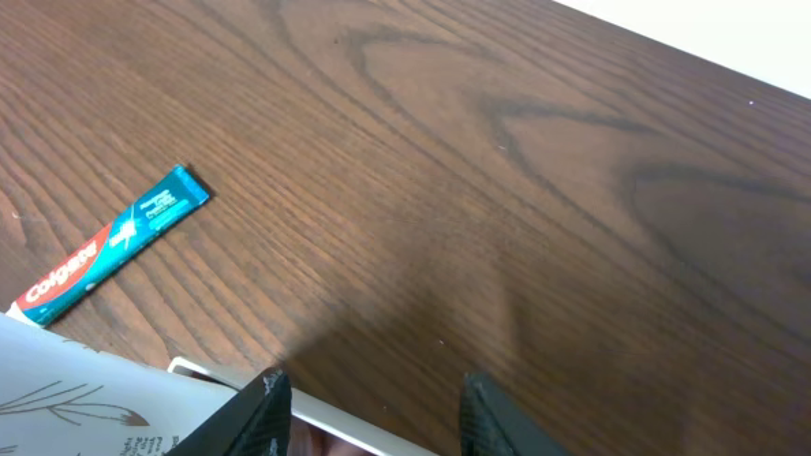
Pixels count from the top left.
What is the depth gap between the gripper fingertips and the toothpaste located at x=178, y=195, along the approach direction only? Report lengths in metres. 0.195 metres
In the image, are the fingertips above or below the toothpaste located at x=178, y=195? below
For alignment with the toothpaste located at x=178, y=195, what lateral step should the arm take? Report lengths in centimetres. 12.3 centimetres left
